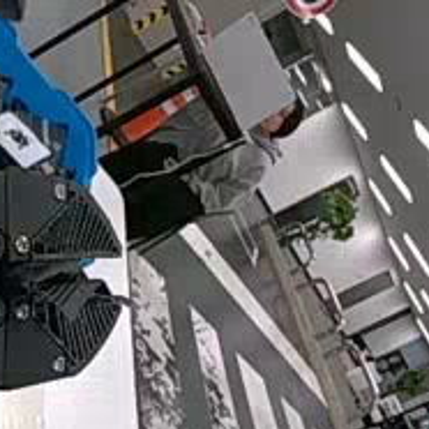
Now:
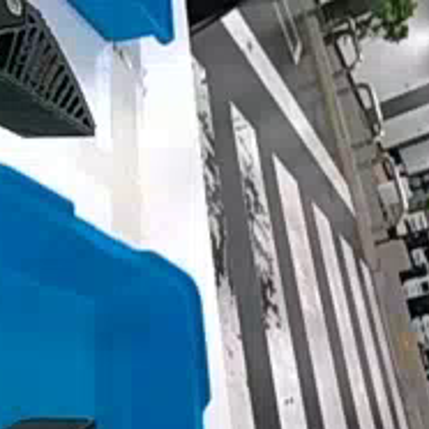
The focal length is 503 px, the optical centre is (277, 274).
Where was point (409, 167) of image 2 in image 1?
[374, 351]
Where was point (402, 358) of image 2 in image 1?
out of view
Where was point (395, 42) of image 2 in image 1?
[343, 241]
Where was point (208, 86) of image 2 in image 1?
[167, 293]
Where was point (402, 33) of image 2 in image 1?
[348, 233]
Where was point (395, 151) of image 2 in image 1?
[358, 337]
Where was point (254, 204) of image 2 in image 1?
[219, 407]
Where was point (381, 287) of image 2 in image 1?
out of view
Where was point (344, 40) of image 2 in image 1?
[297, 242]
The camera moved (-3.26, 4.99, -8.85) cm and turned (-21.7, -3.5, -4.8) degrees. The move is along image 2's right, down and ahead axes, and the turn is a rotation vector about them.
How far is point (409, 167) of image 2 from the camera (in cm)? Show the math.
In image 1: (374, 351)
Lens distortion: small
With the camera's turn undone = (374, 351) rotated by (21.7, 3.5, 4.8) degrees = (409, 167)
Shift in x = 409 - 409 = 0 px, too small to triangulate
Estimated depth ≈ 862.5 cm
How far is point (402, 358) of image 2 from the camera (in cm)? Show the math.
In image 1: out of view, so can't triangulate
Estimated depth ≈ 721.0 cm
